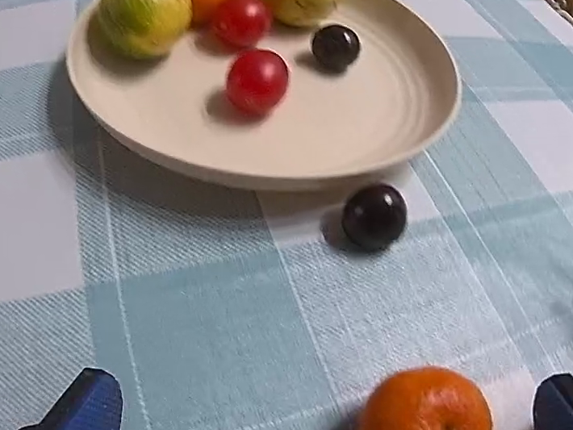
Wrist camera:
Toward which side of the frame must the cream plate at (365, 119) be moved to get to the red tomato at (257, 76)? Say left or right. left
Is the red tomato at (257, 76) thinner than 50 mm across? yes
